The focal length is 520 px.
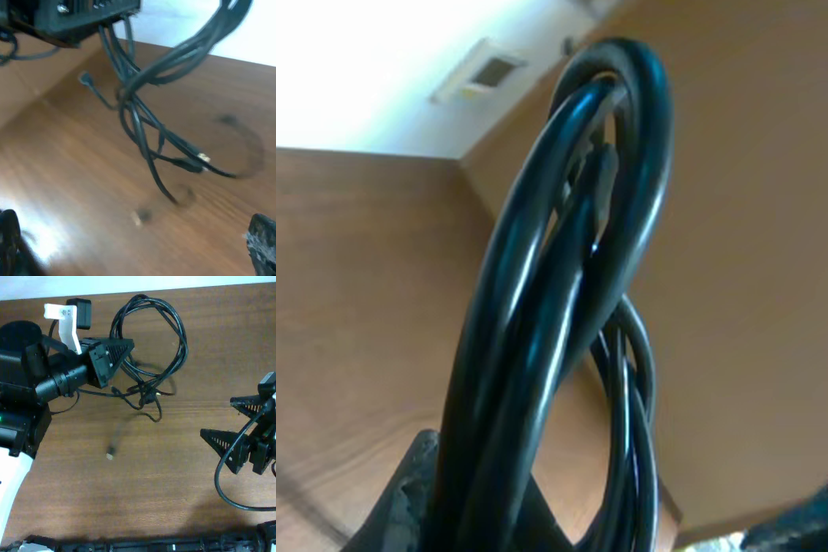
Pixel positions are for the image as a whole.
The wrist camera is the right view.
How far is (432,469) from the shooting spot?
75 mm

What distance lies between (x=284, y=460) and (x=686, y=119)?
2.543 ft

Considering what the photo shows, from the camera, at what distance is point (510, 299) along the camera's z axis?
7.2 cm

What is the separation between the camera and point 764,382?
2.942 feet

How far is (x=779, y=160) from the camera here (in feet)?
2.77

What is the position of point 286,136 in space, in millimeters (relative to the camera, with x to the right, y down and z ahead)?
(-358, -189, 648)

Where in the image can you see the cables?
(559, 293)

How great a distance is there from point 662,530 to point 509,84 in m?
0.81

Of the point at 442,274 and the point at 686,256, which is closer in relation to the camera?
the point at 442,274

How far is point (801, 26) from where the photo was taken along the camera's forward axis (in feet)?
2.66

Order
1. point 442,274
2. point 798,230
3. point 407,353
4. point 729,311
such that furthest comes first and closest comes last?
point 729,311
point 798,230
point 442,274
point 407,353

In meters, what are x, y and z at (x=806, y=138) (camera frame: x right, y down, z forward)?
(0.374, -0.205, 0.828)

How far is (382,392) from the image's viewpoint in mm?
575

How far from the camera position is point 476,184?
1.05 m

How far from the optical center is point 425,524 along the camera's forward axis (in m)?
0.06

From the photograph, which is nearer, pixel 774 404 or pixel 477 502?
pixel 477 502

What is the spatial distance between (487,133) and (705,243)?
46.1 centimetres

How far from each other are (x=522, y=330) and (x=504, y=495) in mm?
22
